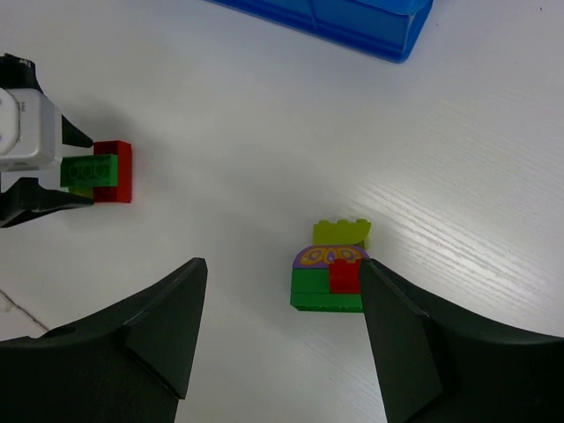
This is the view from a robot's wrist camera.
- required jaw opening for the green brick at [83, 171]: 1.2 in
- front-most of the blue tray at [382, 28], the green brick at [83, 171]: The blue tray
